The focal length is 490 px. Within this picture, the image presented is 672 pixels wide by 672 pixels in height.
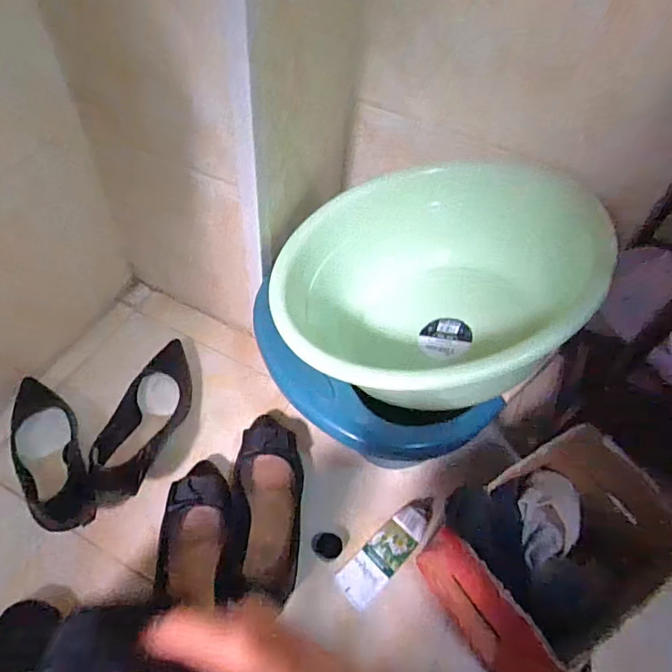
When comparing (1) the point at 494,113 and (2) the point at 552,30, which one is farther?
(1) the point at 494,113

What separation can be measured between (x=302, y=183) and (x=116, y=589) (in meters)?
0.55

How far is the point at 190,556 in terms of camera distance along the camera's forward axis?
56.0 cm

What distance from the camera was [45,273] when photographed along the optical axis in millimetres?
643

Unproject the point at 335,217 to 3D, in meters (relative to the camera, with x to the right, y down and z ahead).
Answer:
(0.000, -0.158, 0.651)

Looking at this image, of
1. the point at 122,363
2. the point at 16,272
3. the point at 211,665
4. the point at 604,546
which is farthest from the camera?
the point at 122,363

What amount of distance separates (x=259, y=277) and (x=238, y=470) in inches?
9.77

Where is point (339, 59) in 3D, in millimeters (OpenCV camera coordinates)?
(4, -328, 579)

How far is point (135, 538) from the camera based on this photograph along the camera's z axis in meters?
0.59

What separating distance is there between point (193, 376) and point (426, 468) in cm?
35.5

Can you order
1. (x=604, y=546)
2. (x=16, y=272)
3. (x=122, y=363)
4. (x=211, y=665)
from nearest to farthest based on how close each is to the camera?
(x=211, y=665) < (x=604, y=546) < (x=16, y=272) < (x=122, y=363)

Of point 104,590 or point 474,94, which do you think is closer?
point 104,590

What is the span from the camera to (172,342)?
0.72 meters

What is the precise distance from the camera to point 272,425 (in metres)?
0.64

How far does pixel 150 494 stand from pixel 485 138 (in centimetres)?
62.7

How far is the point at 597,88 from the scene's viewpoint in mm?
557

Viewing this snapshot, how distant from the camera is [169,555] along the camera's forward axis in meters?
0.56

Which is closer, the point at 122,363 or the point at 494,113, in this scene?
the point at 494,113

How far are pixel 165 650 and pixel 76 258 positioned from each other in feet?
2.01

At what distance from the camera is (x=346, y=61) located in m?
0.60

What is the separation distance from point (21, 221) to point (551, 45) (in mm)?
656

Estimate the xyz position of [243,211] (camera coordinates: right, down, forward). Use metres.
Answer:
(-0.109, -0.147, 0.575)

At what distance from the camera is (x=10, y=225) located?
1.906ft
